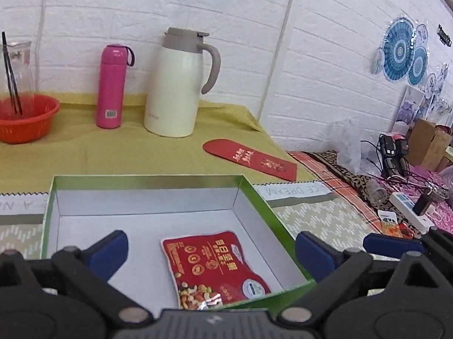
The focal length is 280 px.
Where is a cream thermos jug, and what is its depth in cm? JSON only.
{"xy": [177, 79], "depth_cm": 61.0}
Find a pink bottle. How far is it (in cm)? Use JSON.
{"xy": [115, 56], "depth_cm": 56.2}
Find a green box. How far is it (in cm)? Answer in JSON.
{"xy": [152, 208], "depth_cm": 39.6}
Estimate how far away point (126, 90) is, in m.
0.684
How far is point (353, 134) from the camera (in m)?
1.026
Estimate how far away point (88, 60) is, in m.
0.601
